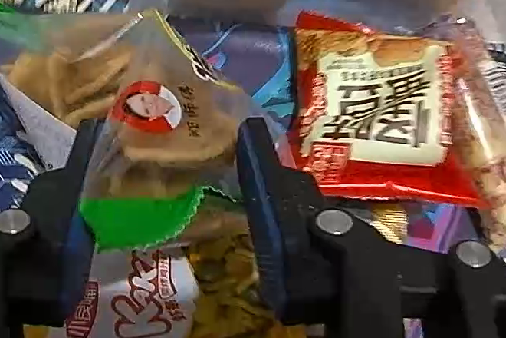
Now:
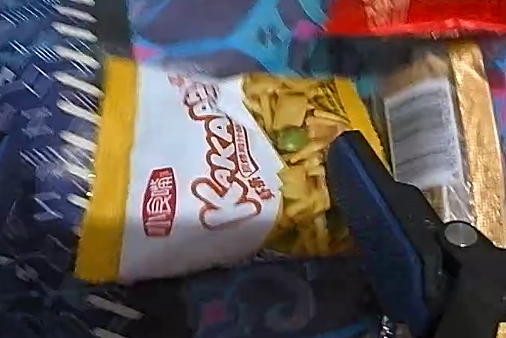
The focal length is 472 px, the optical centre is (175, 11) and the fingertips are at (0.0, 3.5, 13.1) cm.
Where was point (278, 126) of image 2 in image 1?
[199, 257]
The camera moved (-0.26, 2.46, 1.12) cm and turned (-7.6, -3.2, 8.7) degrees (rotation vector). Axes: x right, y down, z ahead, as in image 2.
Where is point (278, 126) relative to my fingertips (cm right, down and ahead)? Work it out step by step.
Same point in image 1: (199, 257)
Lens distortion: too large to triangulate
Depth ≈ 13.1 cm
Right of the camera ≈ 3.0 cm
Down from the camera ≈ 3.3 cm
From the fingertips = (right, down, depth) - fingertips = (3.0, 3.3, 13.1) - (0.0, 3.5, 13.1) = (3.0, -0.2, 0.0) cm
If I closed now, would that point be between the fingertips? maybe
